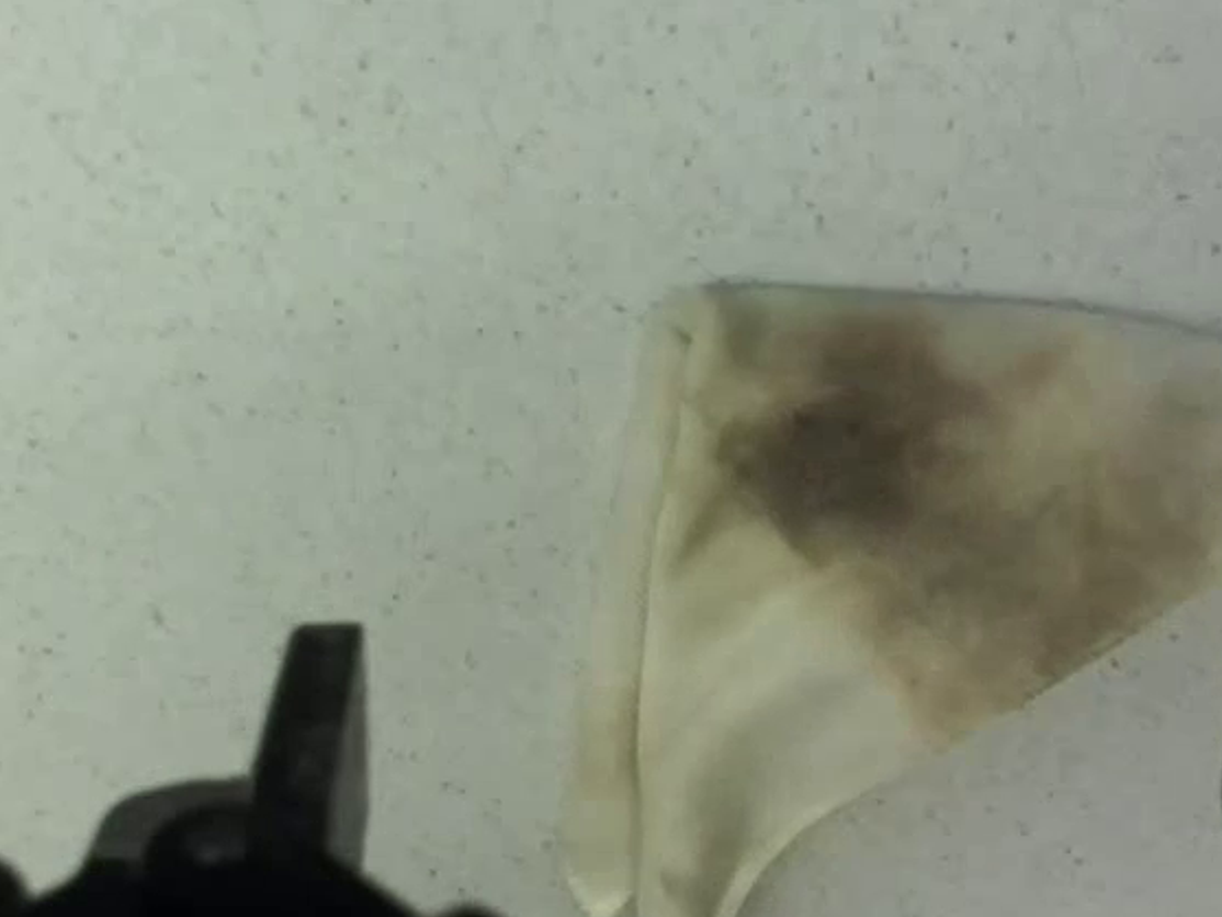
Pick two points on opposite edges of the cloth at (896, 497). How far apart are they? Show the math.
Real size ~ 12.3 cm
Edge pixels: (766, 288), (1024, 701)
Apparent size = sqrt((1024 - 766)**2 + (701 - 288)**2) = 487 px
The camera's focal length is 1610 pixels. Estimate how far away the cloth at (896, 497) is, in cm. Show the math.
Distance = focal length * real size / apparent size = 1610 * 12.3 / 487 = 40.7 cm
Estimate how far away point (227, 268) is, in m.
0.407
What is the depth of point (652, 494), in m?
0.421
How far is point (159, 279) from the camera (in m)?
0.407
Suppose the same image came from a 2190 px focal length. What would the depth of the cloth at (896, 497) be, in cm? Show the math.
Distance = focal length * real size / apparent size = 2190 * 12.3 / 487 = 55.3 cm
